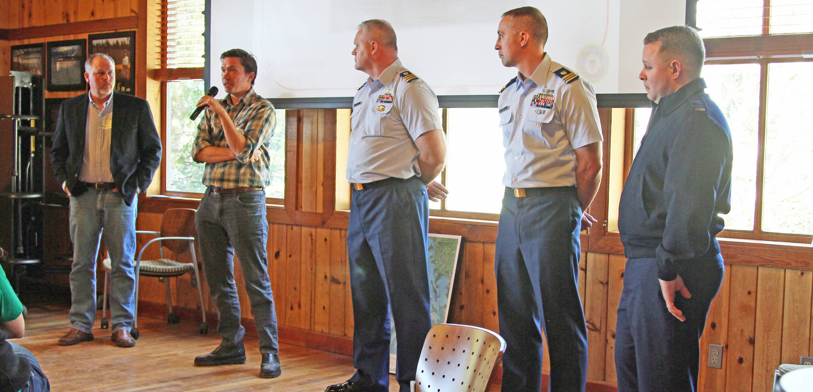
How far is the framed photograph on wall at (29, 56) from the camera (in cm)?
537.1
